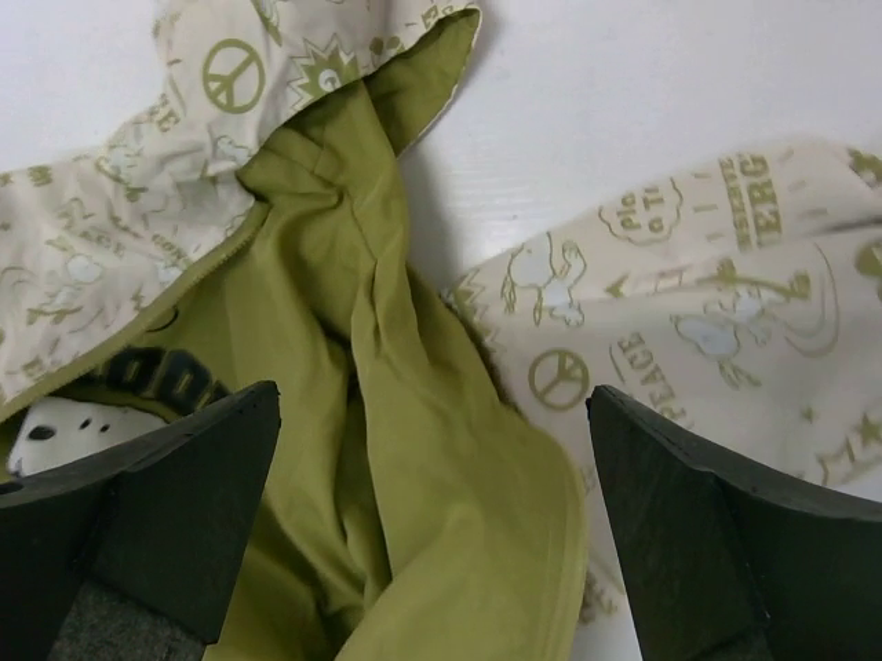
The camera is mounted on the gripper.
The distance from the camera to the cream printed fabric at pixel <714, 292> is 249 mm.
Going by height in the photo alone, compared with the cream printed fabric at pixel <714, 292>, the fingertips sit lower.
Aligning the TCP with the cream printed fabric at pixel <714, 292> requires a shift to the right.
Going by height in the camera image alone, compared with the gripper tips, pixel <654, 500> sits lower.
